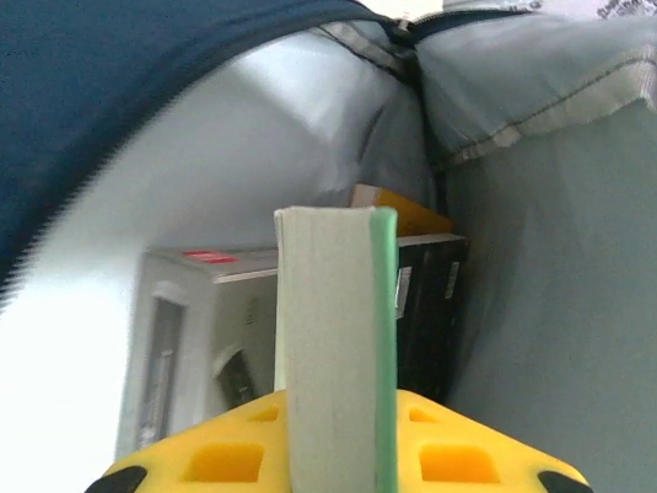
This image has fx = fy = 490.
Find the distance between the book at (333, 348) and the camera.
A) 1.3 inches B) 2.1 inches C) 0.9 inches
B
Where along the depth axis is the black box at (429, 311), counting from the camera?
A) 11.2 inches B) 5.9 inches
A
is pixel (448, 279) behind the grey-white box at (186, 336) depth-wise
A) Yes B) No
A
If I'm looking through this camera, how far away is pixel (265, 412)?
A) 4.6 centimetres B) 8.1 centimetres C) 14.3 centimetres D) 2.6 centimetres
B
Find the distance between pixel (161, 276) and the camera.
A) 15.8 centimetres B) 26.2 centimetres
A
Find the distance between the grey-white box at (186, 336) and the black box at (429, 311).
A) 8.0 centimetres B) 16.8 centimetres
B
